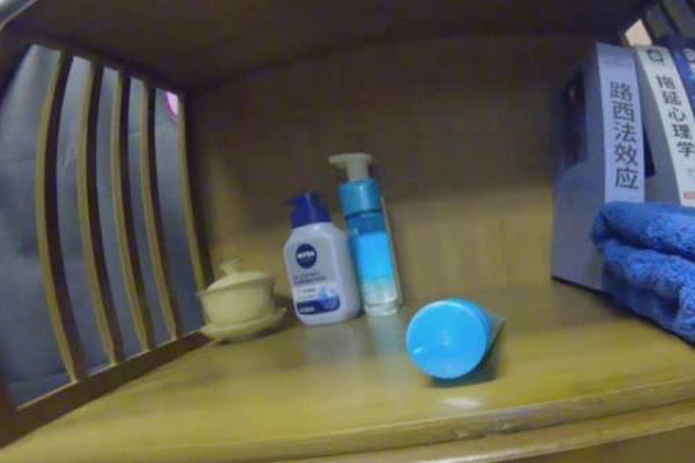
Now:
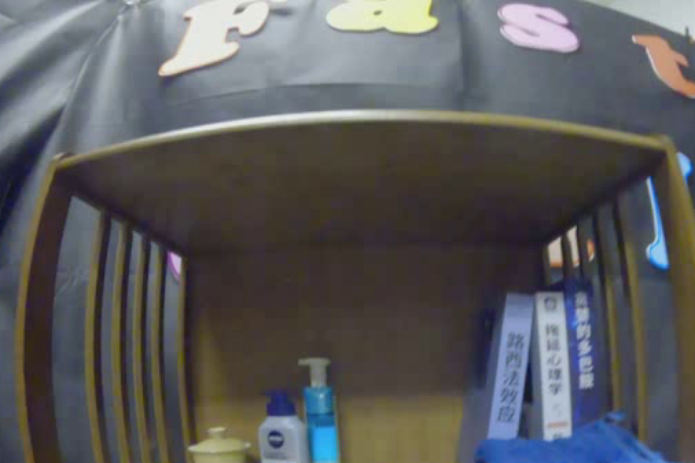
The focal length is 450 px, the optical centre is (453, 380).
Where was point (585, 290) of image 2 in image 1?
[694, 48]
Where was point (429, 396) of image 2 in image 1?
[506, 192]
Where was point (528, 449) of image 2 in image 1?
[677, 209]
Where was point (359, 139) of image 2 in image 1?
out of view
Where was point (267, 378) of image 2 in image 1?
[294, 201]
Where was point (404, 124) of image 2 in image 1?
out of view
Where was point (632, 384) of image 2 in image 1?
out of view
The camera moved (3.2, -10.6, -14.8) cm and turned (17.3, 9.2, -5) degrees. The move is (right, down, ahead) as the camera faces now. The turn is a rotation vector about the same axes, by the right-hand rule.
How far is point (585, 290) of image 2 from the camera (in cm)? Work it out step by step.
Same point in image 1: (694, 48)
Lens distortion: too large to triangulate
Estimated depth: about 50.6 cm
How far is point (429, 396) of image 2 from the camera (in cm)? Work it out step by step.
Same point in image 1: (506, 192)
Lens distortion: too large to triangulate
Estimated depth: about 64.6 cm
